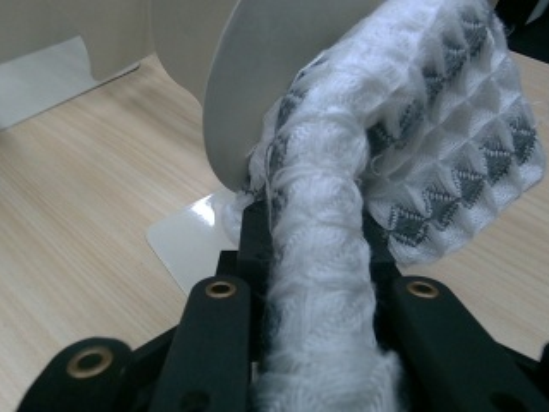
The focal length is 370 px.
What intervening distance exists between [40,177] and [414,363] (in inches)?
10.20

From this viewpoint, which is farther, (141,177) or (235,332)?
(141,177)

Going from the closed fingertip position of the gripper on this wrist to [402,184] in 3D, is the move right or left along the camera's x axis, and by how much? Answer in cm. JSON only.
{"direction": "right", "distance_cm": 3.7}

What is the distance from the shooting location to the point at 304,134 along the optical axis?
8.3 cm

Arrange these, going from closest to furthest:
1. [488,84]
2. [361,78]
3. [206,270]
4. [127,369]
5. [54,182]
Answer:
[127,369] → [361,78] → [488,84] → [206,270] → [54,182]

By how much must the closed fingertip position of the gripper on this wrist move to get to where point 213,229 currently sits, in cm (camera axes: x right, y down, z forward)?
(-4.3, 0.8, 11.6)

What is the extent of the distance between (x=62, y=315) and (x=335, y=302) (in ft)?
0.57

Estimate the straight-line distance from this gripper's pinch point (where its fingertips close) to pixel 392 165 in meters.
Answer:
0.04

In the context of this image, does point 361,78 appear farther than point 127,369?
Yes

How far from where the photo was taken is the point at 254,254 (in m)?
0.08

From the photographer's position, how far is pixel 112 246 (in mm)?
215

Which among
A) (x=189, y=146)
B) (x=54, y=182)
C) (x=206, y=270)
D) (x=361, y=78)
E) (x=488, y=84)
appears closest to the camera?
(x=361, y=78)

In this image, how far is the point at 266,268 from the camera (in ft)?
0.27

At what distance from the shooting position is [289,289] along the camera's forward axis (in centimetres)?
6.9

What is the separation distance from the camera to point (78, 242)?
215mm

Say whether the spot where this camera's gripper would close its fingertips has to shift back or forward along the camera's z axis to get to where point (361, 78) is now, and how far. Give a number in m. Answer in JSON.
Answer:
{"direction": "back", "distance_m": 0.025}

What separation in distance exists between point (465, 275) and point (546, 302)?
0.148 feet

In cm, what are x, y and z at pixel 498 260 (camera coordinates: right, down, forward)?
(13.8, 3.3, 23.1)

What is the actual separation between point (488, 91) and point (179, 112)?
237 millimetres

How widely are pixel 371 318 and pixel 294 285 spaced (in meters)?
0.01

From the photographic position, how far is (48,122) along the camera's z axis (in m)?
0.28

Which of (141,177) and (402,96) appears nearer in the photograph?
(402,96)

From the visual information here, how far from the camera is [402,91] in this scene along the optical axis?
0.299 feet

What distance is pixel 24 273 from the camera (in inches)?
7.86

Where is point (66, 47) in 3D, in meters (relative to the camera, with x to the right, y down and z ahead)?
(-0.200, -0.152, 0.349)

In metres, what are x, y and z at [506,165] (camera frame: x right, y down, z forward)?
(0.081, -0.014, 0.131)
